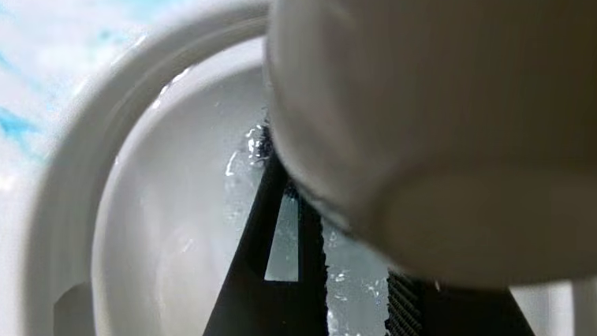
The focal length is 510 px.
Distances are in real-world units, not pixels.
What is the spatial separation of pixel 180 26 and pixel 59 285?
160mm

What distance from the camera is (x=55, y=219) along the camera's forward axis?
27.2cm

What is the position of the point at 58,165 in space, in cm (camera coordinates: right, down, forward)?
(-12.1, -0.2, 25.7)

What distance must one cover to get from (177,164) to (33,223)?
4.10 inches

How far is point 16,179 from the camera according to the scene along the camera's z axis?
0.797ft

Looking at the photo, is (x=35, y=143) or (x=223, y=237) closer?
(x=35, y=143)

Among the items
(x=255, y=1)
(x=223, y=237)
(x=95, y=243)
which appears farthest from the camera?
(x=223, y=237)

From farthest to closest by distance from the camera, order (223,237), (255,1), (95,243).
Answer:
(223,237), (95,243), (255,1)

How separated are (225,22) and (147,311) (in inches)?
7.89

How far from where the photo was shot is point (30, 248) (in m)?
0.26

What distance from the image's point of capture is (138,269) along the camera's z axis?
1.102ft

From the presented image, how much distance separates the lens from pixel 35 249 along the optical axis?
260 mm

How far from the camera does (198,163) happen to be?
35.4 centimetres

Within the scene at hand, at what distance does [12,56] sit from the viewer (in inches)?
9.37

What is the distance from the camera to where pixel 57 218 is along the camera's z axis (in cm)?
27.3

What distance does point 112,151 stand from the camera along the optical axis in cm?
29.9

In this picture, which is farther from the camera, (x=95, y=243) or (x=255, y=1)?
(x=95, y=243)

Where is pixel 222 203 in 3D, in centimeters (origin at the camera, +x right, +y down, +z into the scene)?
(-5.7, 2.6, 38.0)

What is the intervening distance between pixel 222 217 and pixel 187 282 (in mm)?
53

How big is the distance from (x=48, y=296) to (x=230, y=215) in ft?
0.47

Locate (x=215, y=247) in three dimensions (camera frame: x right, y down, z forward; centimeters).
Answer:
(-6.1, 5.8, 37.8)

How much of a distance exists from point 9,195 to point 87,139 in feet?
0.16
